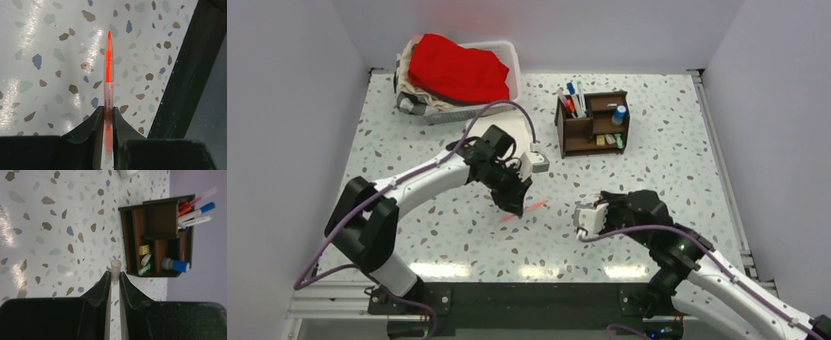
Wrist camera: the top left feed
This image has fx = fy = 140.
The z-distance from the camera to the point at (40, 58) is 18.2 centimeters.
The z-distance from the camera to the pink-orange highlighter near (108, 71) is 12.7 centimeters.
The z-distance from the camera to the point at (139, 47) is 24.0 centimeters.
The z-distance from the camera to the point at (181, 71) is 29.0 centimeters.
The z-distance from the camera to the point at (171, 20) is 25.6 centimeters.
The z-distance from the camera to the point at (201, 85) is 32.2 centimeters.
